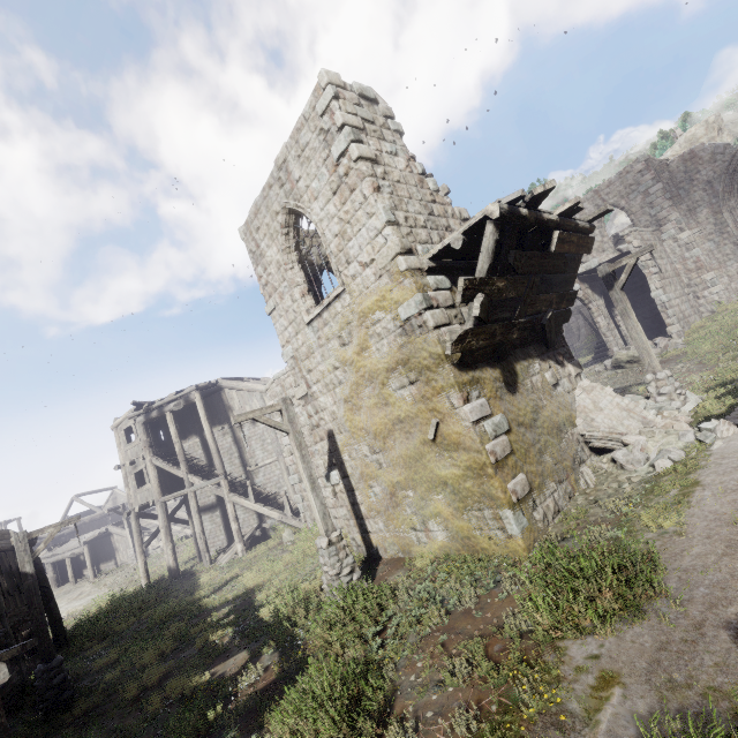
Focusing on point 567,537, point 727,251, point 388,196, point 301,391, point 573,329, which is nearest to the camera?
point 567,537

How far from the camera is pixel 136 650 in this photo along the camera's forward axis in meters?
11.0

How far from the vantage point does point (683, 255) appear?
74.0 ft

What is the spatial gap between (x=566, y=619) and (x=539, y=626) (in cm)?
47

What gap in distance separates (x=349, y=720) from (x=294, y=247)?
10430 millimetres

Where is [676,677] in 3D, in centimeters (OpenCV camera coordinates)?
(300, 301, 360)

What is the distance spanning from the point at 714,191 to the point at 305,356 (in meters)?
26.0

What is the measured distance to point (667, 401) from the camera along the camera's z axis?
10555 millimetres

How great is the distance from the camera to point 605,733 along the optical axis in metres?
3.38

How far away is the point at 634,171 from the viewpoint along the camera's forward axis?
23.5 meters

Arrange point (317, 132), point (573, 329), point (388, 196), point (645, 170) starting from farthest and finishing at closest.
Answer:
1. point (573, 329)
2. point (645, 170)
3. point (317, 132)
4. point (388, 196)

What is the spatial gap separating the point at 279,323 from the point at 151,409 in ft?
52.9

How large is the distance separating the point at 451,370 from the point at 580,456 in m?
4.69

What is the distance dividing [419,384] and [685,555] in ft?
16.3

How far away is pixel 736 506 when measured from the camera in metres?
5.60

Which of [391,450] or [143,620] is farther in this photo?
[143,620]

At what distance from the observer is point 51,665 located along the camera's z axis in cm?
990

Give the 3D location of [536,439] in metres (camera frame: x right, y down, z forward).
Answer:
(3.83, 1.62, 8.41)

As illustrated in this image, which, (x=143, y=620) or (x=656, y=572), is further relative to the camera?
(x=143, y=620)

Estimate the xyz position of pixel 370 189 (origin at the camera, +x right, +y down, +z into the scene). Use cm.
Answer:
(4, -394, 810)

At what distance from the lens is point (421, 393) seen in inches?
318

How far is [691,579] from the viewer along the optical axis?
4660 millimetres

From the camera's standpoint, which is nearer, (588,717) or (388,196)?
(588,717)
